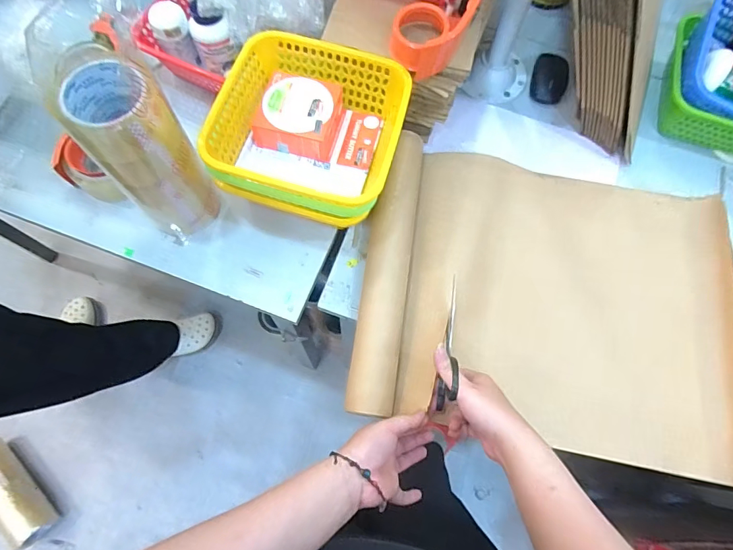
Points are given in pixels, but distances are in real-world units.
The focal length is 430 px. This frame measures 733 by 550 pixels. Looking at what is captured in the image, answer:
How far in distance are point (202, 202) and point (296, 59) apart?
235 millimetres

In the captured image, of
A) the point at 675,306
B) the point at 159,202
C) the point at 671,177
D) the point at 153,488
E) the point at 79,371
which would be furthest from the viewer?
the point at 153,488

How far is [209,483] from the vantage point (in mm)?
1250

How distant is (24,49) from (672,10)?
1.139 metres

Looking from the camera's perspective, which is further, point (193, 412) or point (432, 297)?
point (193, 412)

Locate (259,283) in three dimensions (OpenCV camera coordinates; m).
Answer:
(-0.156, 0.013, 0.626)

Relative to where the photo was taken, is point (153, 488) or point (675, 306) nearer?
point (675, 306)

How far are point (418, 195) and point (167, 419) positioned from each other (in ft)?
3.481

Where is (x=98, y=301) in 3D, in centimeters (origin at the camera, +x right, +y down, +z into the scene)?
(-83.4, 8.3, 133.9)

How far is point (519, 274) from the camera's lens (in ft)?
2.088

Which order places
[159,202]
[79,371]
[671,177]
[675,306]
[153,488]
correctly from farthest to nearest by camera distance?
1. [153,488]
2. [79,371]
3. [671,177]
4. [675,306]
5. [159,202]

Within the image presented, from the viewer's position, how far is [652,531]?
32.46 inches

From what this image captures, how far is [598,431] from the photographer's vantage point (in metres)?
0.579

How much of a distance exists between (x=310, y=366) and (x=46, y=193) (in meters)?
0.829

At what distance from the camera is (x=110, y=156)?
467 mm

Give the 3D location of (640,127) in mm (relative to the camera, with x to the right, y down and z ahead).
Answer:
(468, -252, 734)

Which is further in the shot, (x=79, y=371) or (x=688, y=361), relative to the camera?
(x=79, y=371)

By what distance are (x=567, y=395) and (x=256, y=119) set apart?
22.12 inches

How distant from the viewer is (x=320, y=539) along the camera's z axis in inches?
15.25

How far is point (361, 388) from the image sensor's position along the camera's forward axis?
52.9 cm

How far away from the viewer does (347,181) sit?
1.921 ft

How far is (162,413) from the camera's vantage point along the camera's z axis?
1.269 m
